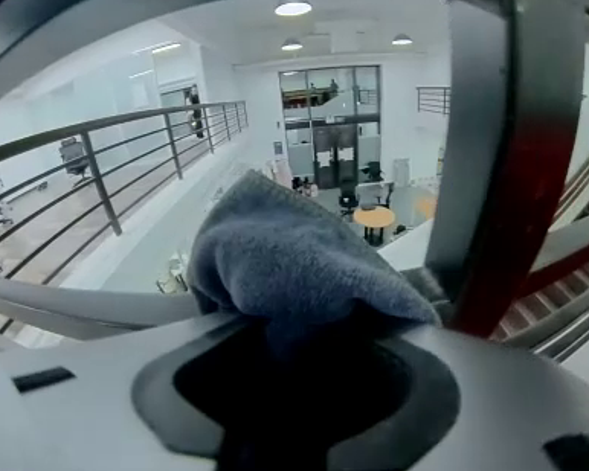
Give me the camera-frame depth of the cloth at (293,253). Around 9 centimeters
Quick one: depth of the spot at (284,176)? Around 835 centimeters
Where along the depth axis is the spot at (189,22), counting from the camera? Around 244 centimeters
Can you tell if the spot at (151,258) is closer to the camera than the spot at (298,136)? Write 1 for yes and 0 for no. 1
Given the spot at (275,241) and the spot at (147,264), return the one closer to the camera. The spot at (275,241)
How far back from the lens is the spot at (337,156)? Around 834 centimeters
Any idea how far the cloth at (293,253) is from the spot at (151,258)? Around 206 centimeters
